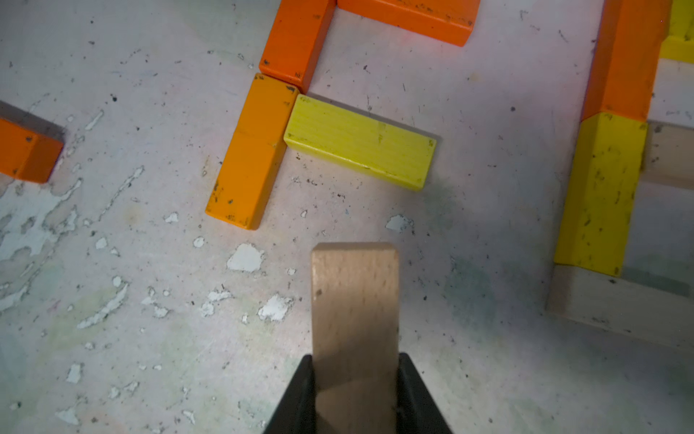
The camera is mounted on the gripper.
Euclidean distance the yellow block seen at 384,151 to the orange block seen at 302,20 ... 4 inches
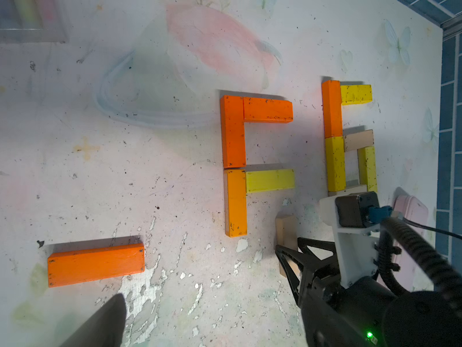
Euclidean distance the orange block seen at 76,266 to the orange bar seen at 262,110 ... 11 inches
